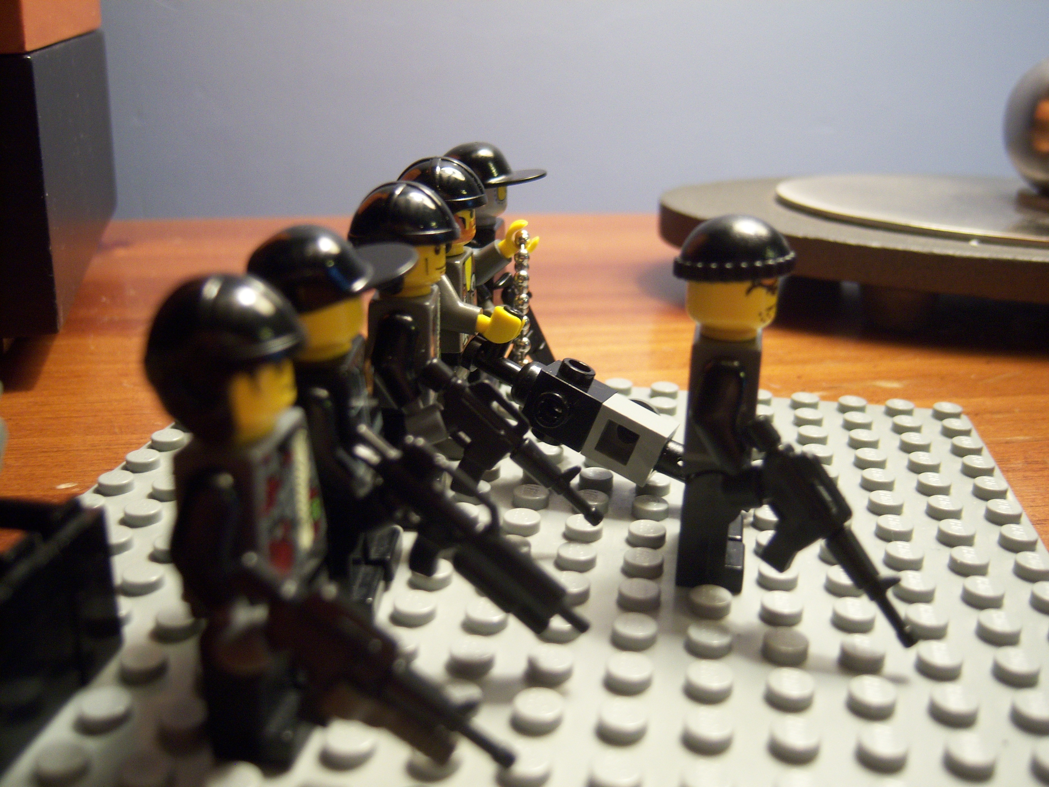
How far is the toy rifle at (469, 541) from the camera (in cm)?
11.2
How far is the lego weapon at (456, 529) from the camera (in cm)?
11.2
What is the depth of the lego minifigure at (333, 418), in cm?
11.9
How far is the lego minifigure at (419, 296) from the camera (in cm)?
14.1
